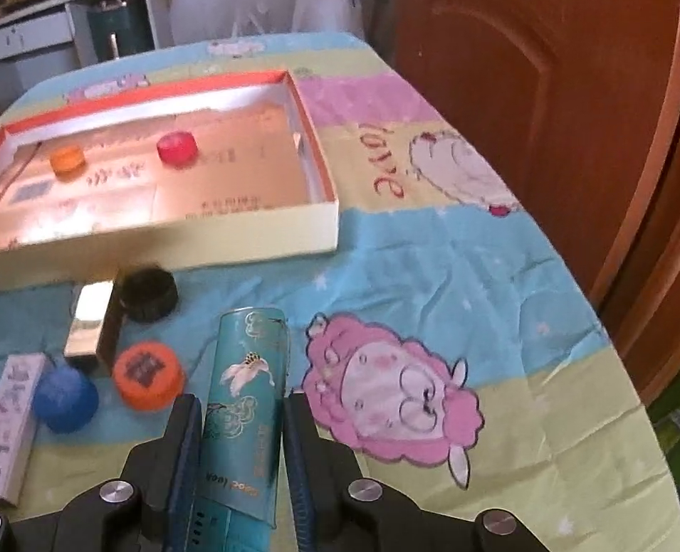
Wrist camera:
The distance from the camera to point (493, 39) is 64 cm.
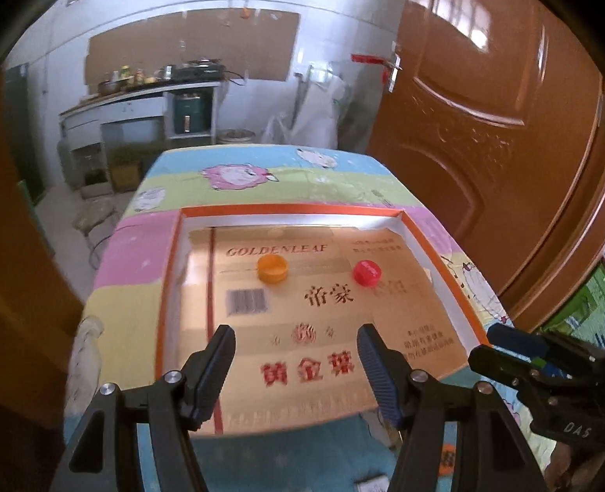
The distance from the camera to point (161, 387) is 6 cm.
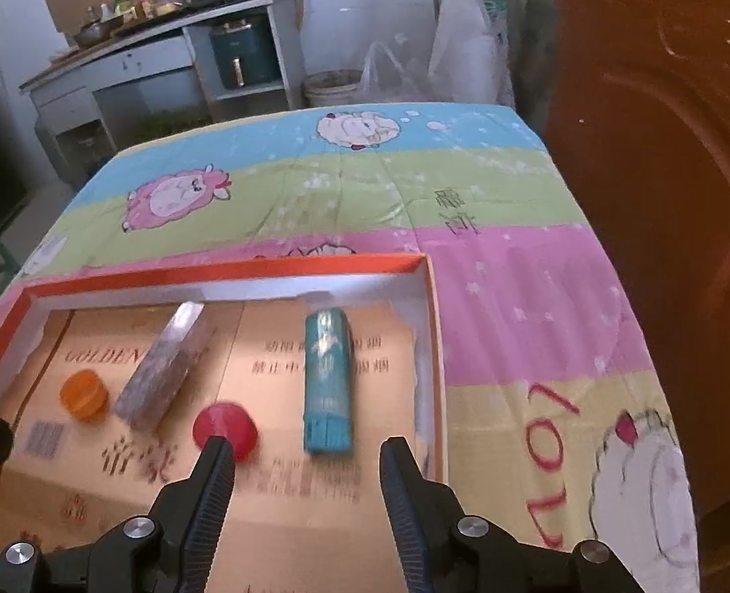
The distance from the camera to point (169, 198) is 36 cm.
